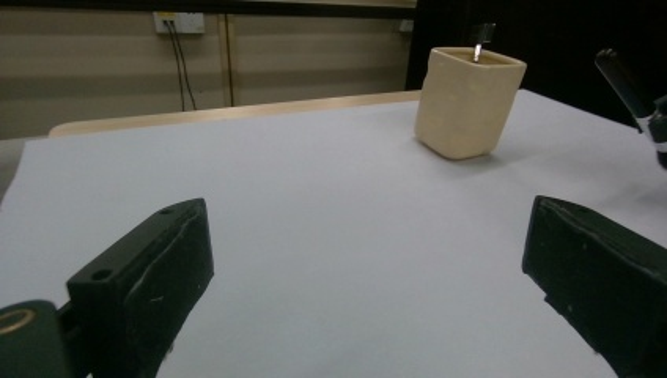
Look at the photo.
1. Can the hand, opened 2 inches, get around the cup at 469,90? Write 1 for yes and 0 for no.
0
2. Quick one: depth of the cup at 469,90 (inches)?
13.6
